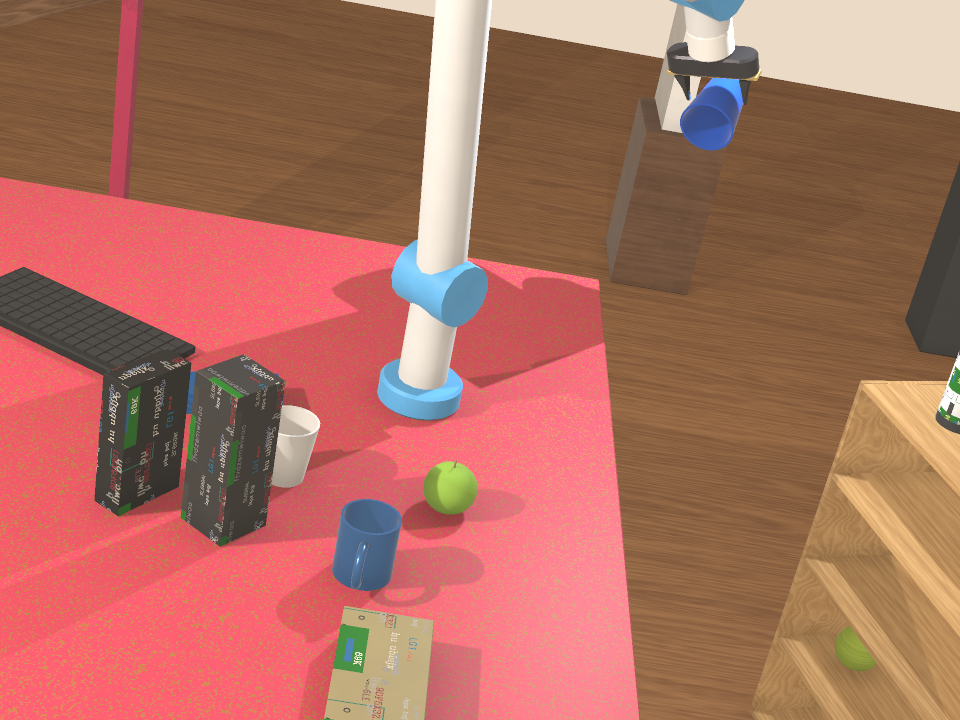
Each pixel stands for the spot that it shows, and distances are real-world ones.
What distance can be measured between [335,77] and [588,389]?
3321 mm

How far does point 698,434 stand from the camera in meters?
3.673

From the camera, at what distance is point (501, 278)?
2483 mm

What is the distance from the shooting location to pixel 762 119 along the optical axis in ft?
18.820

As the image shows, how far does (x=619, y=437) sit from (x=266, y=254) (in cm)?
138.7

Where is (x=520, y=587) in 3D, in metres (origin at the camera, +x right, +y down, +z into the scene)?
(0.046, 0.256, 1.795)

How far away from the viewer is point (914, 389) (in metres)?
2.519

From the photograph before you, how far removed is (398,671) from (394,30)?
4579mm

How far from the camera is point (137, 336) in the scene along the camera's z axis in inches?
82.55

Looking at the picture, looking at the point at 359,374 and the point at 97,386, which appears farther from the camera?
the point at 359,374

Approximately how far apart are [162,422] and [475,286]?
454mm

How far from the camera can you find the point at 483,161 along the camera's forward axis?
193.22 inches

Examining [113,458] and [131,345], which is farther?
[131,345]

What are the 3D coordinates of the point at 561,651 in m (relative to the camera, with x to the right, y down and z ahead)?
(0.087, 0.313, 1.709)

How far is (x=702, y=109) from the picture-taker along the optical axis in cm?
235.3

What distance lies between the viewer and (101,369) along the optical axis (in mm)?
2025

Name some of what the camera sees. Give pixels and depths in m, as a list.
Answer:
- mug (366, 544): 1.701 m
- box (231, 448): 1.700 m

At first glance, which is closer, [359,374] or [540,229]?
[359,374]
